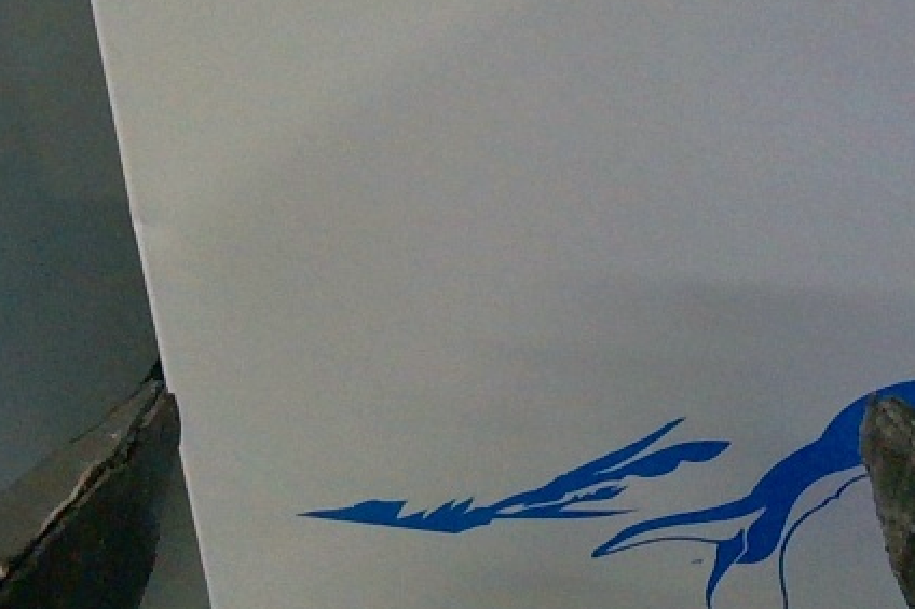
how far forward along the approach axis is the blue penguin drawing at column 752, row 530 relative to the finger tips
0.078 m from the fingertips.
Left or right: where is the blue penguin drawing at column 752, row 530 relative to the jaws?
Going by the photo, right.
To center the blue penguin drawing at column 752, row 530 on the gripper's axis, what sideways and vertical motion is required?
The gripper should go 0.072 m to the right and 0.108 m down.
